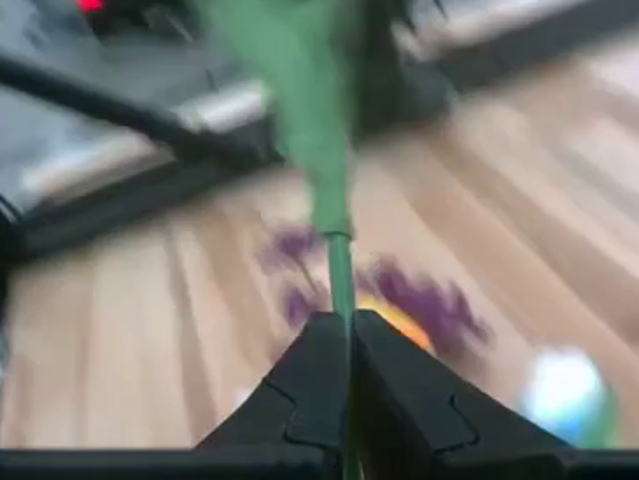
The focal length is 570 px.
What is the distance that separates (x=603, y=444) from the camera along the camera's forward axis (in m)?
0.243

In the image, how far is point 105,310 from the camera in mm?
420

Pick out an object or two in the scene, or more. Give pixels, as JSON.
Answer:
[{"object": "green flower stem", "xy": [333, 268]}]

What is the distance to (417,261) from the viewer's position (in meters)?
0.388

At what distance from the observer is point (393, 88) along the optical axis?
508 millimetres

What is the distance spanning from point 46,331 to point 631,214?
0.420 metres

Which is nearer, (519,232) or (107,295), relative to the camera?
(519,232)

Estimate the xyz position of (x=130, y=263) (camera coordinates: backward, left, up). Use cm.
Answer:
(-45.8, 15.5, -1.9)

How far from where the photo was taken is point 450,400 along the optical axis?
0.232 ft

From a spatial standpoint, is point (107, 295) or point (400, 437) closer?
point (400, 437)

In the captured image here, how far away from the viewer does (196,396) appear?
1.130 feet

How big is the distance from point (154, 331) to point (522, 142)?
1.044ft

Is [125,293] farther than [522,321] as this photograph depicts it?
Yes

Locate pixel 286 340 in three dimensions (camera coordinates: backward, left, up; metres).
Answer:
(-0.362, 0.022, -0.064)

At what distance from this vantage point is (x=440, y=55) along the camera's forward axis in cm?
57.3

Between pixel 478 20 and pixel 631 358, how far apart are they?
1.425 feet

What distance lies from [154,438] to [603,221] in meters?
0.313

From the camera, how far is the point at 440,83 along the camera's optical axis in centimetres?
50.8
